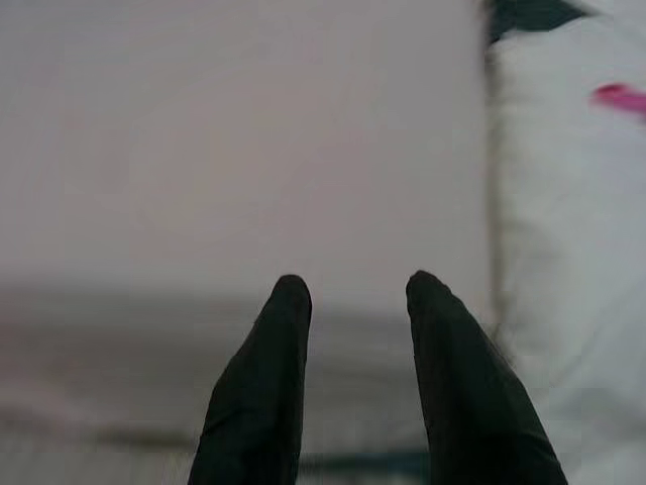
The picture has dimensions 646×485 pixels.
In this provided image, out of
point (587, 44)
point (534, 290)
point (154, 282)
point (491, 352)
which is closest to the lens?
point (491, 352)

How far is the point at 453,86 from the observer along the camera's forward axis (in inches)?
15.24

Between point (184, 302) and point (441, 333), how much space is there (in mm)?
237

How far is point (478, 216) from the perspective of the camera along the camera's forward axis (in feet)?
0.939

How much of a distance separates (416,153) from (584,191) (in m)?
0.134

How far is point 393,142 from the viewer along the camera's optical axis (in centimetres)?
34.8

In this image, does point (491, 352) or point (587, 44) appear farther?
point (587, 44)

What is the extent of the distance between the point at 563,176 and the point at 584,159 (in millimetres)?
19

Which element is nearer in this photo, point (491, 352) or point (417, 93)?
point (491, 352)

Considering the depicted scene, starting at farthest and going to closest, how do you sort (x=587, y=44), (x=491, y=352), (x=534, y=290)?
(x=587, y=44)
(x=534, y=290)
(x=491, y=352)

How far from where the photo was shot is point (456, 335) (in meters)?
0.074

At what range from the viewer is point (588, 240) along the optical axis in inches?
8.37

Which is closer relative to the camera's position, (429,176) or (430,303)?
(430,303)

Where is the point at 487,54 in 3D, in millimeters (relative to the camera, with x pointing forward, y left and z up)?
(387, -150, 176)

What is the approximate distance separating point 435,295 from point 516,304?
0.155m

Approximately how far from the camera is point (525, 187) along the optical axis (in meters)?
0.248

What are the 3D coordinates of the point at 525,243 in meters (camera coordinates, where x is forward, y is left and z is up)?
(0.228, -0.110, -0.001)

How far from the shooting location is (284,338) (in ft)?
0.241

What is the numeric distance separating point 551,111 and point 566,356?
17.2cm

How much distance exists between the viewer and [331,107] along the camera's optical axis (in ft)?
1.286

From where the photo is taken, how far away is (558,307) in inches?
7.87

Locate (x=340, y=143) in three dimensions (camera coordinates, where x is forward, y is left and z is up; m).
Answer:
(0.356, -0.012, 0.083)

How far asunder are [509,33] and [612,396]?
12.78 inches
